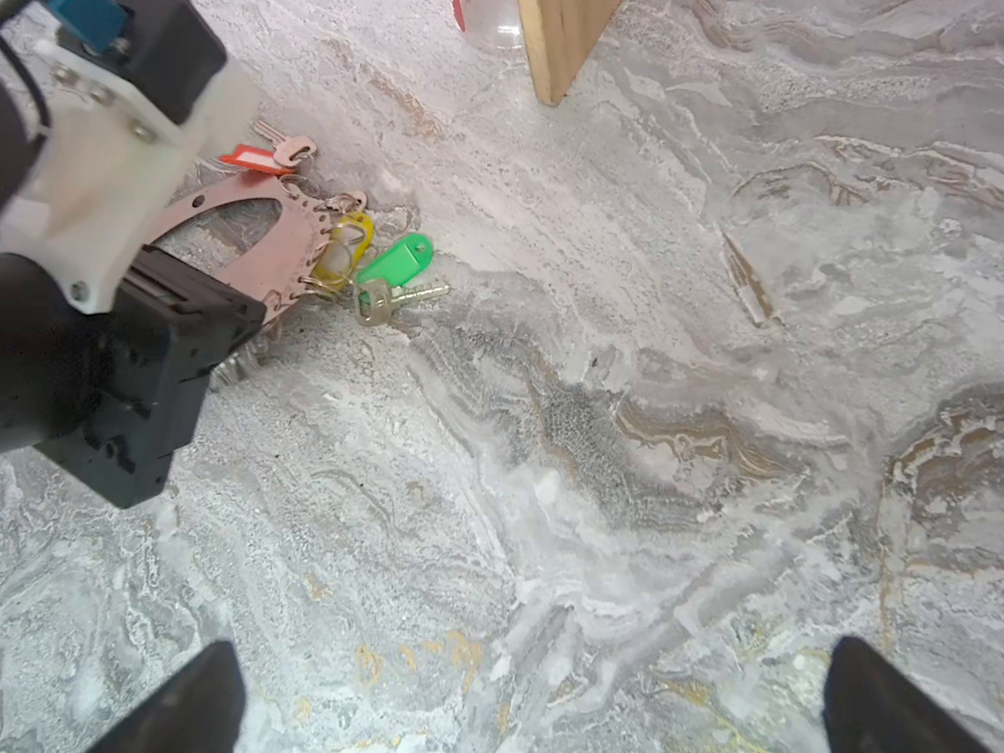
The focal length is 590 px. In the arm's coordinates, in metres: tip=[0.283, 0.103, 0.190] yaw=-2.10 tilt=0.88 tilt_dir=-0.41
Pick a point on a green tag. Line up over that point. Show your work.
Green tag: at (405, 258)
Going straight down, the gripper lands at: (585, 628)
Offset right in the picture ≈ -0.093 m
Offset up in the picture ≈ 0.179 m
Picture right, in the arm's axes = (cos(yaw), sin(yaw)) = (cos(-2.10), sin(-2.10)) = (-0.505, -0.863)
Picture up, in the arm's axes = (-sin(yaw), cos(yaw)) = (0.863, -0.505)
Move = offset right × picture right + offset up × picture up = -0.093 × (-0.505, -0.863) + 0.179 × (0.863, -0.505) = (0.201, -0.010) m
Goal = tip + move = (0.283, 0.103) + (0.201, -0.010) = (0.484, 0.093) m
Distance to move = √(0.201² + (-0.010)²) = 0.201 m
Lined up already (within 0.02 m)? 0.201 ≥ 0.02, so no
